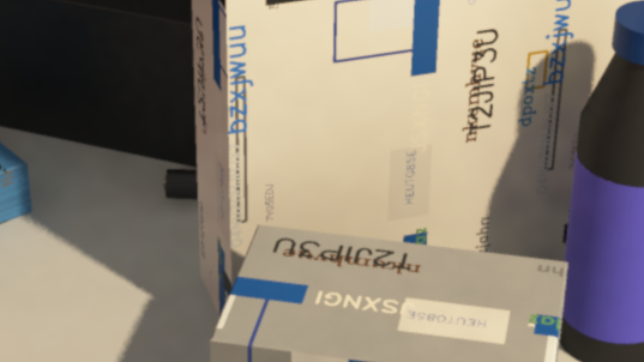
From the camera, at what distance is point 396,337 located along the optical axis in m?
0.625

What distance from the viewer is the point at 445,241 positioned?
2.440 feet

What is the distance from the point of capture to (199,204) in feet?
2.478

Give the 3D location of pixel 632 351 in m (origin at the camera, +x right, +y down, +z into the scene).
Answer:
(0.129, 0.071, 0.719)

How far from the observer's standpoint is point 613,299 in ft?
2.315

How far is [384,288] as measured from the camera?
2.135ft

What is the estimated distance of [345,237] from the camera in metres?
0.679

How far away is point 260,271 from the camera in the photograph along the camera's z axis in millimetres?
659

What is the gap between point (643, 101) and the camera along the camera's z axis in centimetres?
66.3

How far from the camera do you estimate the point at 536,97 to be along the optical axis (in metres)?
0.719
